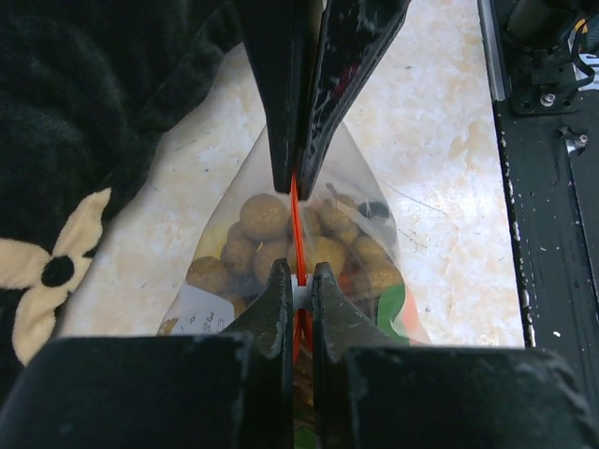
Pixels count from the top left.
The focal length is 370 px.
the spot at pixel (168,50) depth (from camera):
31.6 centimetres
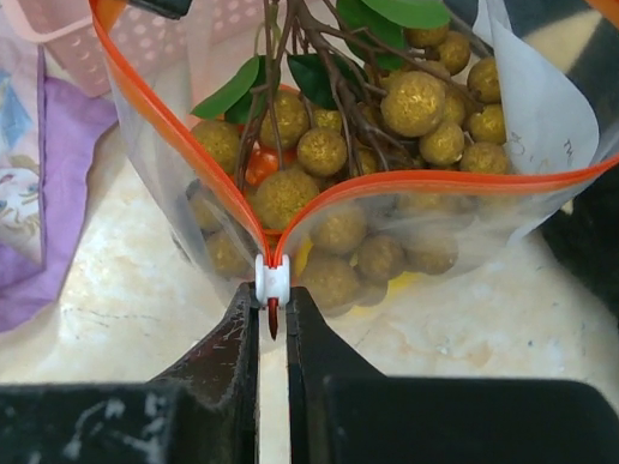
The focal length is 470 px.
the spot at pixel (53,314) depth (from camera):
32.3 centimetres
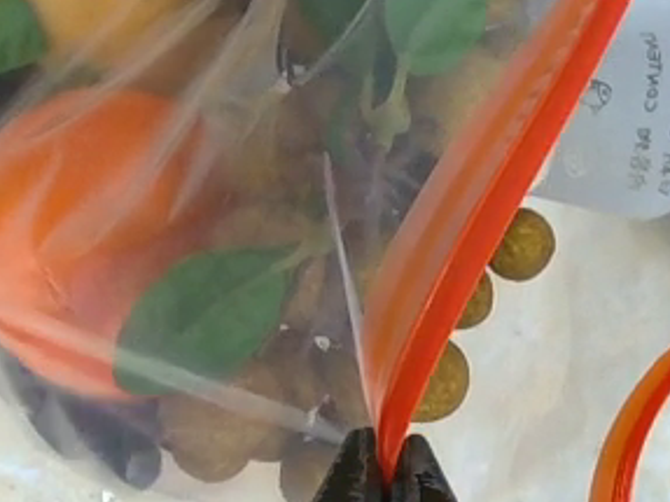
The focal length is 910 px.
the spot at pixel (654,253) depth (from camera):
55.6 centimetres
